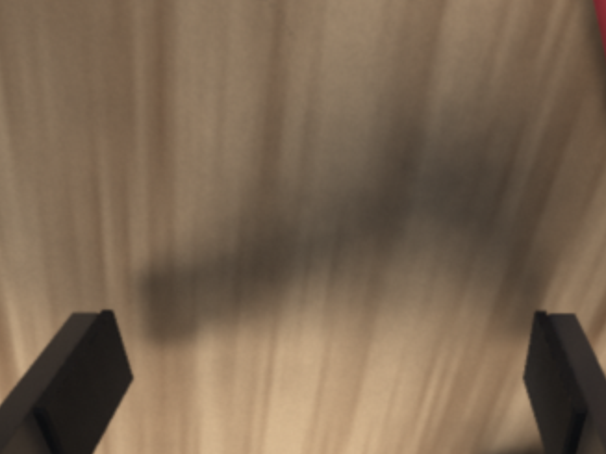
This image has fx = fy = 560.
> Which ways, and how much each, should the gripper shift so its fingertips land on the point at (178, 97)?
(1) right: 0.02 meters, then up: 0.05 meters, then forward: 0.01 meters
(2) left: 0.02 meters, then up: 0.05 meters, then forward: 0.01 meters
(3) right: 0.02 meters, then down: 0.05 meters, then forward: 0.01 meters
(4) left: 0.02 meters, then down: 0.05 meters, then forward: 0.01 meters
2
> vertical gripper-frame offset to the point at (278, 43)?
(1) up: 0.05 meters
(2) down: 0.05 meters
1
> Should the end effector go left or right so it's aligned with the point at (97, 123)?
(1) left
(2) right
1
